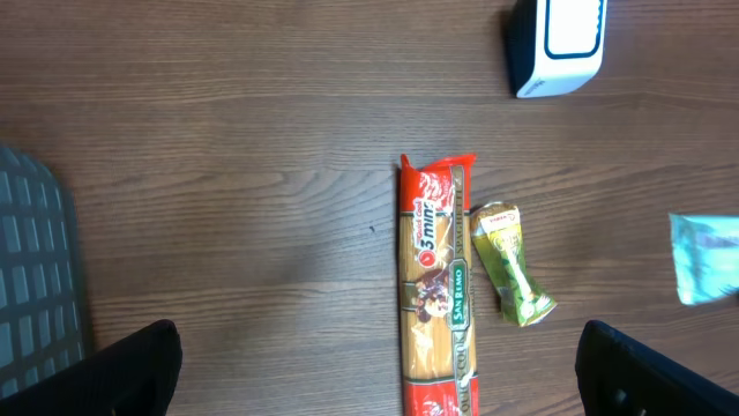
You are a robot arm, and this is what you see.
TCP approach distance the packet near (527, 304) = 24.2 cm
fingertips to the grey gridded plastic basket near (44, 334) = 31.5 cm
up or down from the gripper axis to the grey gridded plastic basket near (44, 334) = Down
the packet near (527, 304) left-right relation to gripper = Right
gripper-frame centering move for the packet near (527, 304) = Right by 16.6 cm; down by 19.4 cm
